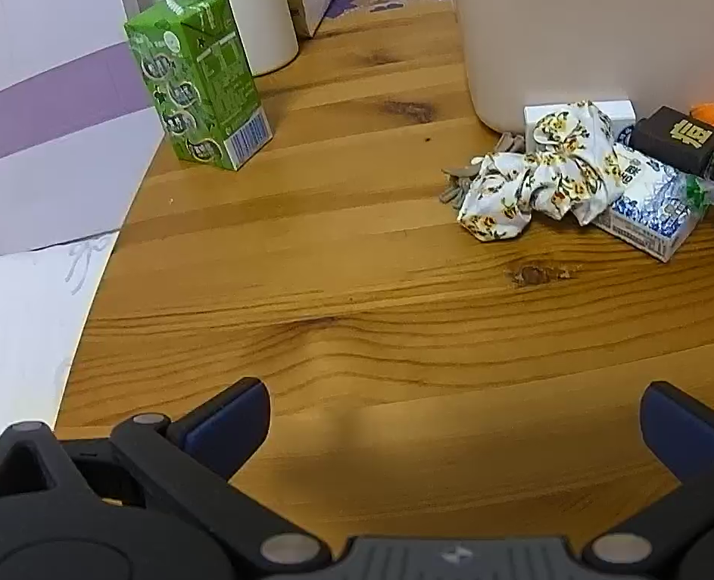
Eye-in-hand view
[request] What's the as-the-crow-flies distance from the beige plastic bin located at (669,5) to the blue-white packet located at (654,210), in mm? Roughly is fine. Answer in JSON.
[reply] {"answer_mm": 107}
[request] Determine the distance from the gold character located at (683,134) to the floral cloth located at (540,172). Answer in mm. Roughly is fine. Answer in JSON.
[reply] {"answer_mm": 86}
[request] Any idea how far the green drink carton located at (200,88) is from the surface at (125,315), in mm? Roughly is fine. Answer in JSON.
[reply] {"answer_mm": 138}
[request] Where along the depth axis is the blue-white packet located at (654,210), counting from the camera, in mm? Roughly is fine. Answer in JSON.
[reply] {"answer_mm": 229}
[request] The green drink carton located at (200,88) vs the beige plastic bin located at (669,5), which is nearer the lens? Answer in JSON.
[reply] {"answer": "beige plastic bin"}
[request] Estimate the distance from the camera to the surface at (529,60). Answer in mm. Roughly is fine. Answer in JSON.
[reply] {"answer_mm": 264}
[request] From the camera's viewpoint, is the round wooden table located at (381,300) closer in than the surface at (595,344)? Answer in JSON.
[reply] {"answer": false}
